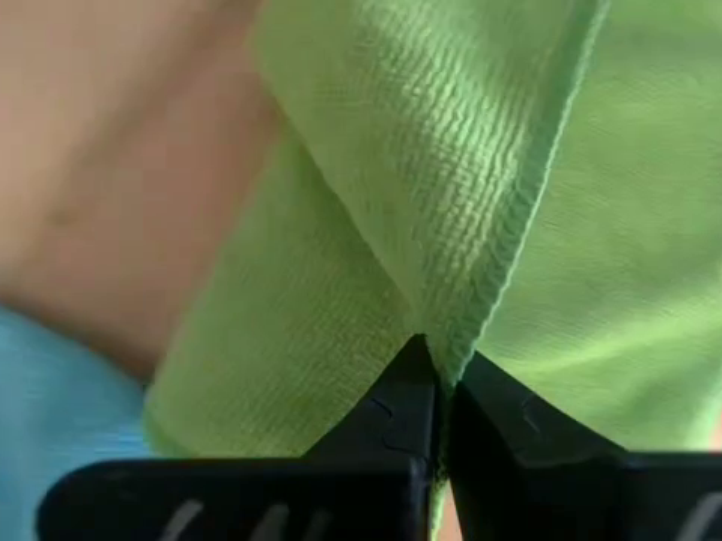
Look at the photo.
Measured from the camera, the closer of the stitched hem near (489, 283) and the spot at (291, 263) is the stitched hem near (489, 283).
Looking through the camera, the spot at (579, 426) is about 0.064 m away.
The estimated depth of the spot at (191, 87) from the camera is 0.137 m.
